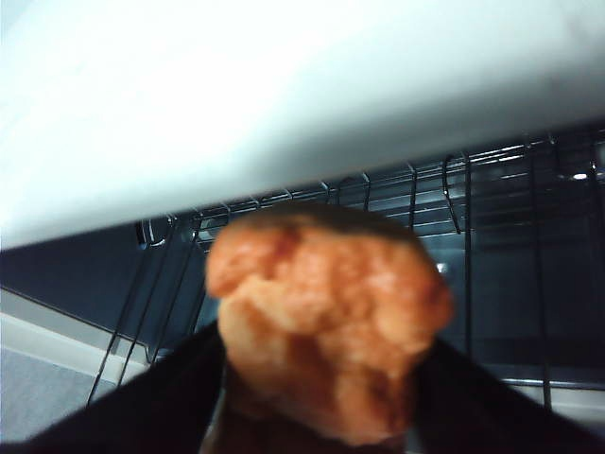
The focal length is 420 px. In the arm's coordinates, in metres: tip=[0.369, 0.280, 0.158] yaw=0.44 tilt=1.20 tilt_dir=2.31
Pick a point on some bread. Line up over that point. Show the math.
Bread: at (327, 317)
Spot straight below the gripper: (313, 328)
Gap right in the image ≈ 0.025 m
Gap up in the image ≈ -0.018 m (measured parallel to the ground, though from here the point appears above the landing spot)
Image right, in the arm's axes = (cos(yaw), sin(yaw)) = (cos(0.44), sin(0.44)) = (0.905, 0.426)
Image up, in the arm's axes = (-sin(yaw), cos(yaw)) = (-0.426, 0.905)
Move = gap right × image right + gap up × image up = 0.025 × (0.905, 0.426) + (-0.018) × (-0.426, 0.905) = (0.030, -0.006) m
Target = tip + move = (0.369, 0.280) + (0.030, -0.006) = (0.399, 0.274) m
Distance to move = √(0.030² + (-0.006)²) = 0.031 m
Lined up to begin with (within 0.02 m)? 0.031 ≥ 0.02, so no
